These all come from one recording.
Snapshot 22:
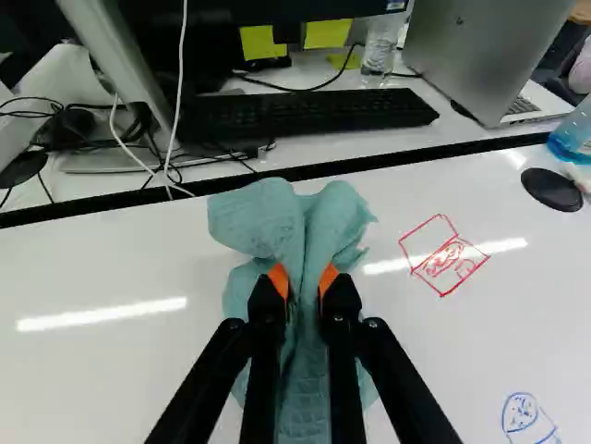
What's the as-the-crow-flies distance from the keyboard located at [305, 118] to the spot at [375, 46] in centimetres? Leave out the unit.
22.1

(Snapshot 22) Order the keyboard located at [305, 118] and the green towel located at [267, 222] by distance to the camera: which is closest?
green towel

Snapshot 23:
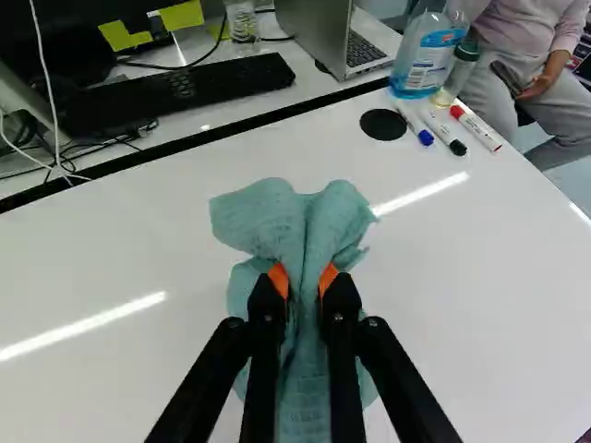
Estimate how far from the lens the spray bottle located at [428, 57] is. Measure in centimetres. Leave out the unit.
38.9

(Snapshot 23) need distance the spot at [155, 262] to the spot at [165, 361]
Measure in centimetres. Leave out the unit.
12.9

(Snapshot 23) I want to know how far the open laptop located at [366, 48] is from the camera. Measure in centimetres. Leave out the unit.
50.8

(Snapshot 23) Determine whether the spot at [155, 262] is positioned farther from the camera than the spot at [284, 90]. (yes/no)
No.

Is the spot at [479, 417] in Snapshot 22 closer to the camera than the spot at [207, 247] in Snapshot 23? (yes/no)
Yes.

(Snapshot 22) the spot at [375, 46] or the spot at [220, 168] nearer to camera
spot at [220, 168]

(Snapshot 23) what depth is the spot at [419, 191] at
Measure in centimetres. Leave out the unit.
36.1

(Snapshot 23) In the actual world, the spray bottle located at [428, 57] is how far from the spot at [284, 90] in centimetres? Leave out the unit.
27.7

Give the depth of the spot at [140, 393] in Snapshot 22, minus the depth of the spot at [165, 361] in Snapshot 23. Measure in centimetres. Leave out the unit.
-6.4

